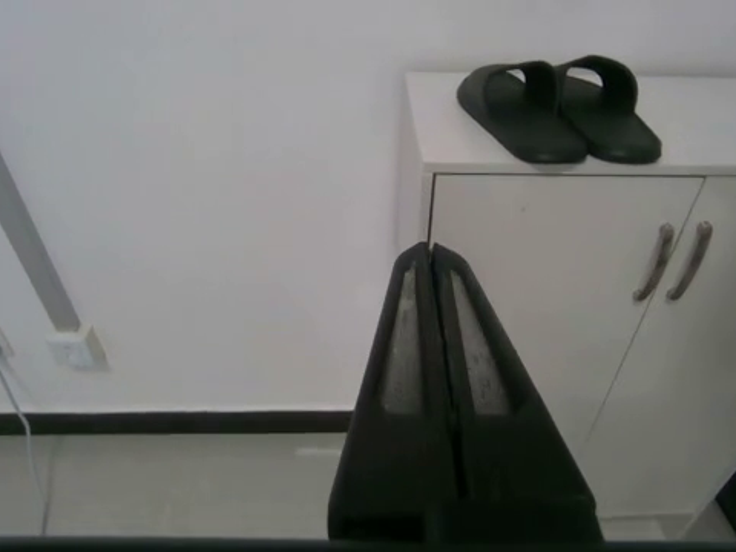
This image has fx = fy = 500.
Please determine how far apart the cabinet near (560, 307) and the black slippers near (560, 112) are.
Answer:
18.0 cm
Which is more close to camera, the spot at (220, 417) or the spot at (701, 284)?
Answer:
the spot at (701, 284)
Let me know the depth of the black slippers near (560, 112).
Answer:
44.1 cm
Give me the direct distance from the spot at (701, 284) to the spot at (144, 284).
Answer:
71.4 cm
